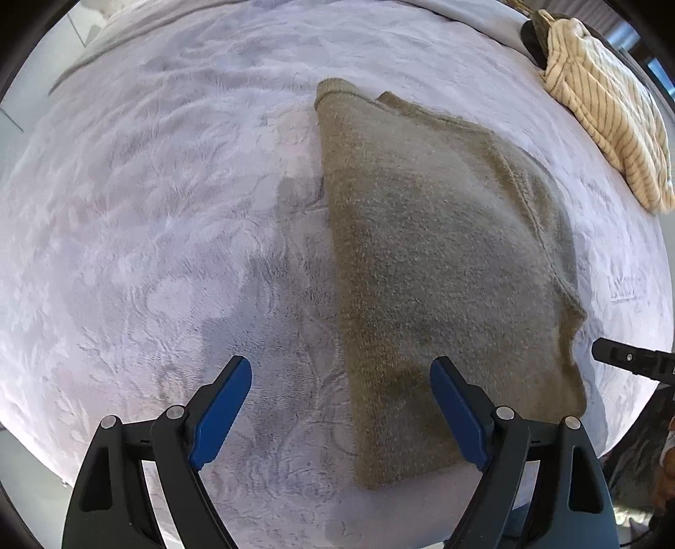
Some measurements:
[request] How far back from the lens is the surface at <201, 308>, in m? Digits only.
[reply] 0.153
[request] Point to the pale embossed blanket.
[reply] <168, 210>
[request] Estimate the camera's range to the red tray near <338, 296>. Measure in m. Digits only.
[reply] no red tray visible
